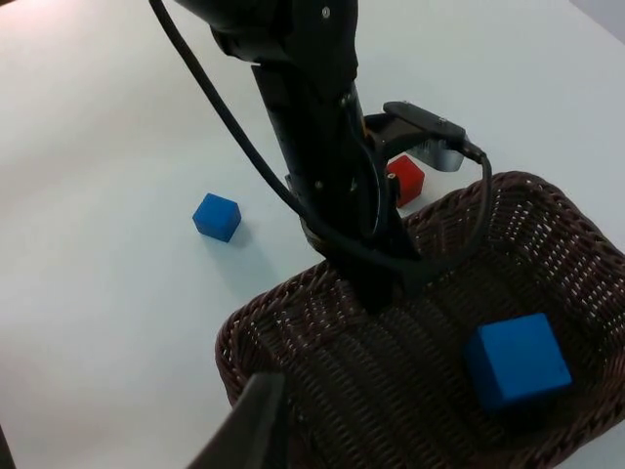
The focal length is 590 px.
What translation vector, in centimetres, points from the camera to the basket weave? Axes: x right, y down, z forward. (5.4, 11.1, 45.0)
